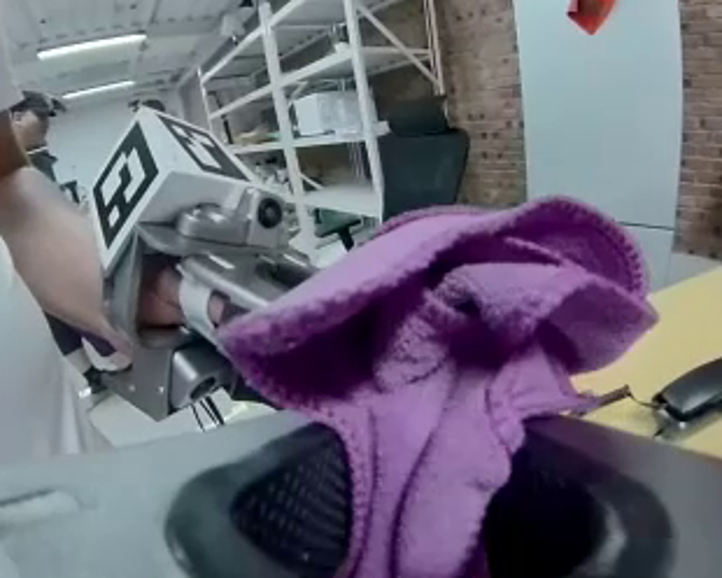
Please report the distance between the lens and pixel (278, 464).
Options: 76 mm | 37 mm
-> 76 mm
Say the depth of pixel (476, 250).
Options: 166 mm | 293 mm | 94 mm
-> 94 mm
Let me know the depth of pixel (220, 101).
Options: 633 mm | 1169 mm | 3990 mm | 2160 mm
-> 3990 mm
Pixel (231, 460) is less than 34 mm from camera, true?
Options: Yes | No
-> No
I need the actual distance from pixel (476, 250) to pixel (115, 159), not the on-screen one.
Options: 391 mm | 201 mm
-> 201 mm
